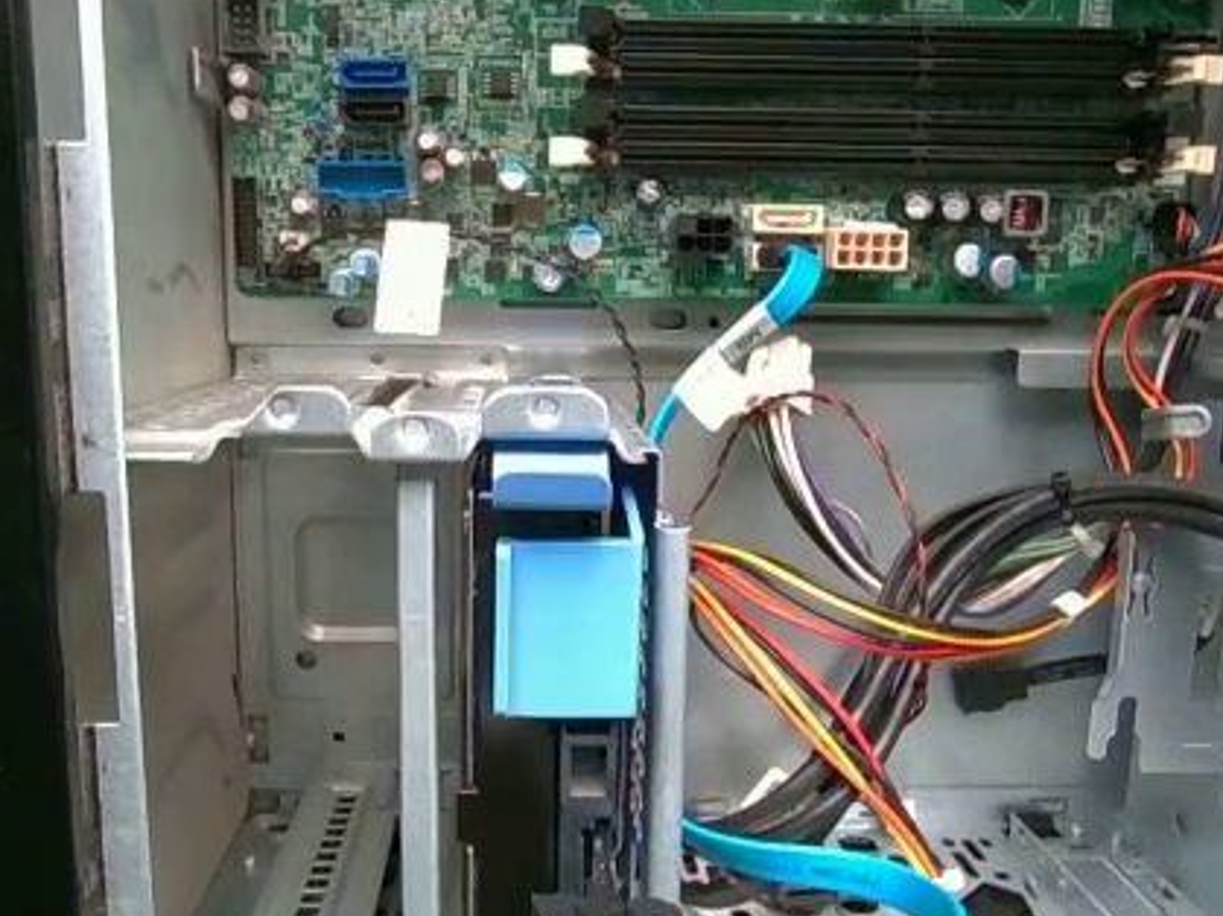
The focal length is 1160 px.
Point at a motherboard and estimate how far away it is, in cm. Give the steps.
Location: (634, 36)
Endpoints: (220, 48), (1212, 48)
Span in pixels = 1212 - 220 = 992 px
Actual span ~ 23.6 cm
Depth = focal length * actual span / span in pixels = 1160 * 23.6 / 992 = 27.6 cm
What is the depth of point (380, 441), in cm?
15.9
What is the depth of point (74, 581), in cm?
15.0
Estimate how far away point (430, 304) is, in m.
0.234
